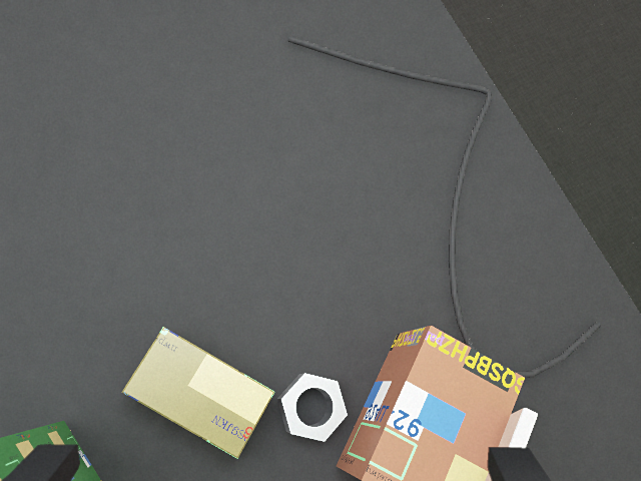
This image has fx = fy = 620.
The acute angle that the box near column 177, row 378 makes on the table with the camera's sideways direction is 29 degrees.
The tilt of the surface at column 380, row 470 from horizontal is 0 degrees.
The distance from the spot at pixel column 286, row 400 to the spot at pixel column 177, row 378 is 6 centimeters.
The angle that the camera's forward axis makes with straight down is 17 degrees.
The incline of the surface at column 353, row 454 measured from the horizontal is 90 degrees.
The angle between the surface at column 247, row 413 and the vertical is 90 degrees.
